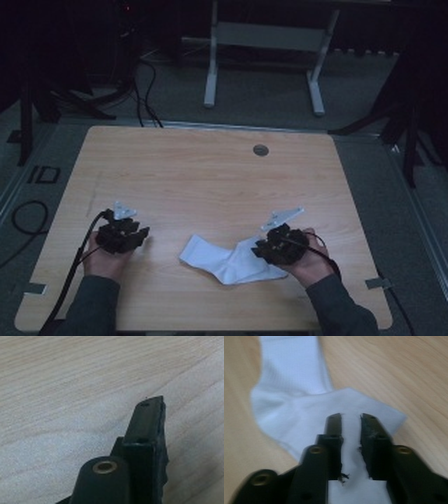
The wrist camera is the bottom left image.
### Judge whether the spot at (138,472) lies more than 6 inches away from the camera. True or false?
False

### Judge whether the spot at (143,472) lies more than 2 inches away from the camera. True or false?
True

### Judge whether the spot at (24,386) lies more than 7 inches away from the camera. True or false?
False

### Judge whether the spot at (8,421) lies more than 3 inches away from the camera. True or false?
True

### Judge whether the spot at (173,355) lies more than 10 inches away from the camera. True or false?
False

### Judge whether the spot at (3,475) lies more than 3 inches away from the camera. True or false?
True

